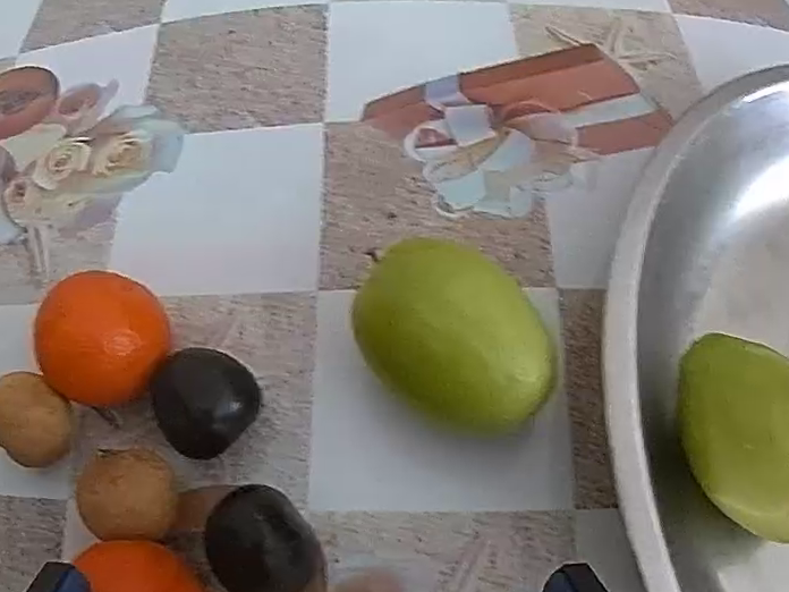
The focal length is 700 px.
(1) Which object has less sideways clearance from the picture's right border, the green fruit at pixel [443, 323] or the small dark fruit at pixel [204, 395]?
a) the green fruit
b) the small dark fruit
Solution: a
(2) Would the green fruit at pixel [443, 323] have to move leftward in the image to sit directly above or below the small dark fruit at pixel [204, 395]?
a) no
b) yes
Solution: b
